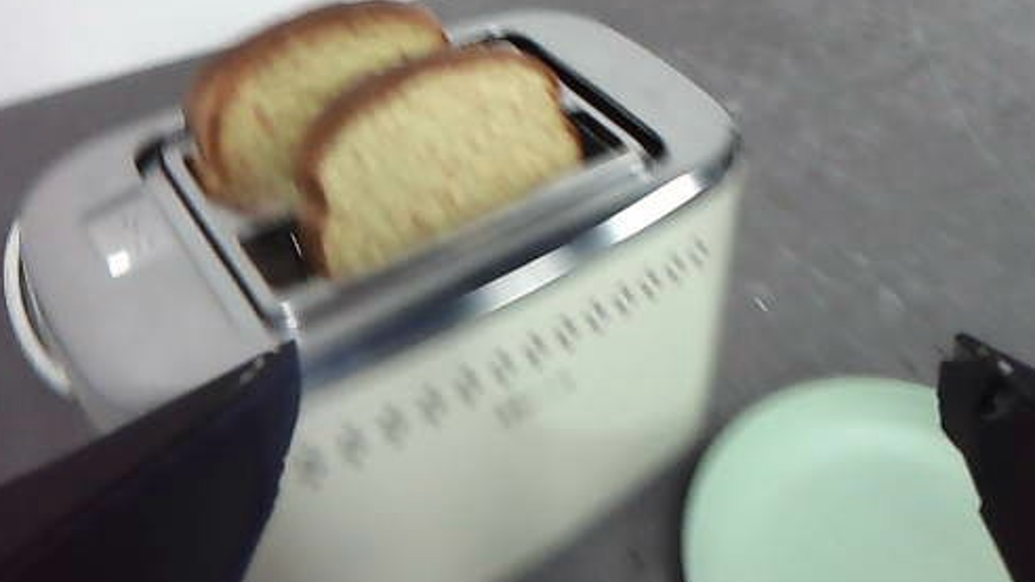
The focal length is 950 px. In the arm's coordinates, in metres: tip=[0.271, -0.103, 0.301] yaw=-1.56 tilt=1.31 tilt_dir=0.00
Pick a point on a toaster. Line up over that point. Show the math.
Toaster: pixel (390, 364)
Where the gripper would land: below the image
Error right in the image ≈ -0.068 m
Error up in the image ≈ 0.111 m
Image right, in the arm's axes = (cos(yaw), sin(yaw)) = (cos(-1.56), sin(-1.56)) = (0.011, -1.000)
Image up, in the arm's axes = (-sin(yaw), cos(yaw)) = (1.000, 0.011)
Move = error right × image right + error up × image up = -0.068 × (0.011, -1.000) + 0.111 × (1.000, 0.011) = (0.110, 0.069) m
New position = tip + move = (0.271, -0.103) + (0.110, 0.069) = (0.381, -0.034) m
Distance to move = √(0.110² + 0.069²) = 0.130 m
Already lined up (within 0.02 m)? 0.130 ≥ 0.02, so no
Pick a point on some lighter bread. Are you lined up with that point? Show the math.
Lighter bread: pixel (444, 156)
Where the gripper would land: below the image
Error right in the image ≈ -0.059 m
Error up in the image ≈ 0.177 m
Image right, in the arm's axes = (cos(yaw), sin(yaw)) = (cos(-1.56), sin(-1.56)) = (0.011, -1.000)
Image up, in the arm's axes = (-sin(yaw), cos(yaw)) = (1.000, 0.011)
Move = error right × image right + error up × image up = -0.059 × (0.011, -1.000) + 0.177 × (1.000, 0.011) = (0.176, 0.061) m
New position = tip + move = (0.271, -0.103) + (0.176, 0.061) = (0.447, -0.042) m
Distance to move = √(0.176² + 0.061²) = 0.186 m
Lined up (within 0.02 m)? 0.186 ≥ 0.02, so no
